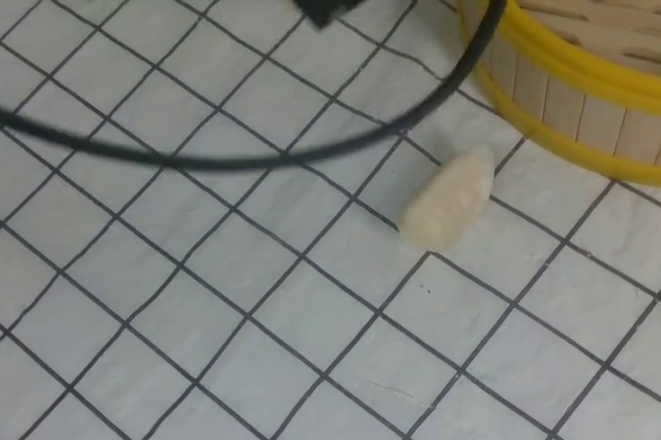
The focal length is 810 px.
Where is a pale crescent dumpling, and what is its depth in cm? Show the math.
Position in the image: (448, 203)
Edge pixels: (413, 244), (492, 152)
Apparent size = sqrt((492 - 413)^2 + (244 - 152)^2) = 121 px
Real size ≈ 5.8 cm
Distance from the camera = focal length * real size / apparent size = 810 * 5.8 / 121 = 38.8 cm
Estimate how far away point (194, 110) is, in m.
0.464
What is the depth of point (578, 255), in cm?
38.3
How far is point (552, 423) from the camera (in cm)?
35.6
